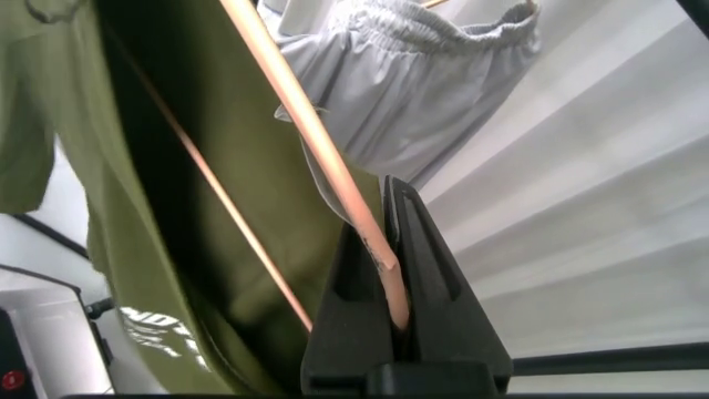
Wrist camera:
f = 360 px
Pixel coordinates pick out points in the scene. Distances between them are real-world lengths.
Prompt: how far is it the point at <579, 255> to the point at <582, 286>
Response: distance from the point at <579, 255> to the point at <582, 286> is roughly 9.1 centimeters

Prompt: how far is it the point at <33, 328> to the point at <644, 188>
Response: distance from the point at <33, 328> to the point at <644, 188> is roughly 126.3 centimeters

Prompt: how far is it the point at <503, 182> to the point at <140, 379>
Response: distance from the point at <503, 182> to the point at <140, 379> is roughly 110.3 centimeters

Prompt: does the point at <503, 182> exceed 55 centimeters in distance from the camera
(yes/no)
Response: yes

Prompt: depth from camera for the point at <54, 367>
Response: Measured from the camera, the point at <54, 367> is 64.0 centimeters away.

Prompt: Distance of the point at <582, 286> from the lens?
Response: The point at <582, 286> lies at roughly 92.7 centimeters from the camera.

